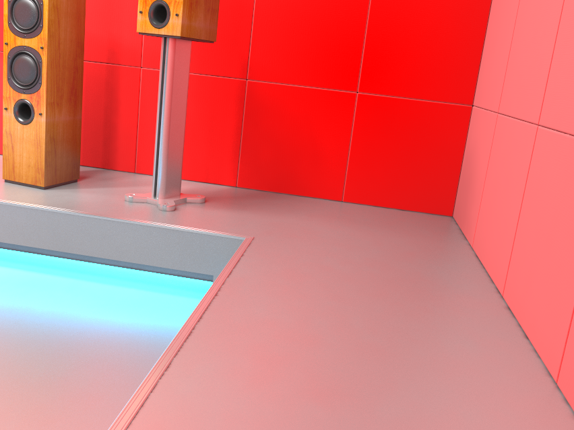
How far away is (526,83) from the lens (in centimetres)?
180

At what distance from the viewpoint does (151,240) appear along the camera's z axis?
6.80ft

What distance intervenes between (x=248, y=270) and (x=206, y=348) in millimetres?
502

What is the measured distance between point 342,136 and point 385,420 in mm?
1784

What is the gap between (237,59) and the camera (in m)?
2.67

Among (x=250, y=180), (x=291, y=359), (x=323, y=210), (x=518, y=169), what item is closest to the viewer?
(x=291, y=359)

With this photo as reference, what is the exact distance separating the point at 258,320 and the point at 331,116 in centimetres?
148

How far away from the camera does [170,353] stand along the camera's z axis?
3.91ft

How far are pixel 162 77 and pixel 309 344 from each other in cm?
132

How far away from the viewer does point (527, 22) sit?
1.88 m

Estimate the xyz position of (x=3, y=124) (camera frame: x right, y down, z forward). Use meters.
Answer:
(-1.12, -0.36, 2.34)

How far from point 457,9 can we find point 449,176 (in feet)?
2.35

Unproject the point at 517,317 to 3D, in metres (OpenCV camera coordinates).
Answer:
(0.60, 0.27, 1.59)

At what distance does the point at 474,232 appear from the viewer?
7.30 ft

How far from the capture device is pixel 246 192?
272 cm

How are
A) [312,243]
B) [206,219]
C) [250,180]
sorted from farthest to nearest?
[250,180]
[206,219]
[312,243]

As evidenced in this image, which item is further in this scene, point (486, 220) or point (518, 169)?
point (486, 220)

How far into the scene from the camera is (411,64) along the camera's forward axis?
2584 mm

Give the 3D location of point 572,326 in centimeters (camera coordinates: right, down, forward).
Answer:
(57, 22, 122)

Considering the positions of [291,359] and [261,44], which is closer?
[291,359]

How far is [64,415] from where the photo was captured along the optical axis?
1.37 meters

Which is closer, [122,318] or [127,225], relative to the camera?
[122,318]

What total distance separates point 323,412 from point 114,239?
1253mm
